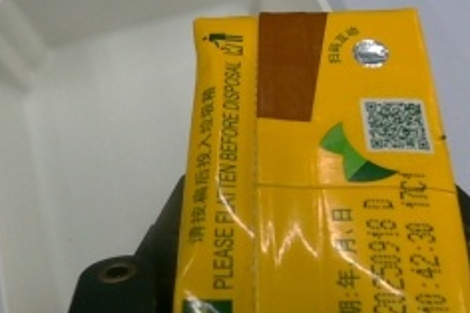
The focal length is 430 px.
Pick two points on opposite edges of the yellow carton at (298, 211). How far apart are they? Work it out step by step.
True size ~ 4.7 cm
Opposite edges: (184, 216), (456, 206)
Size in pixels = sqrt((456 - 184)**2 + (216 - 206)**2) = 272 px
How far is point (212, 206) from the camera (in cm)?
7.5
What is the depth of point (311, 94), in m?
0.083
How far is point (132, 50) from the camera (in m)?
0.310
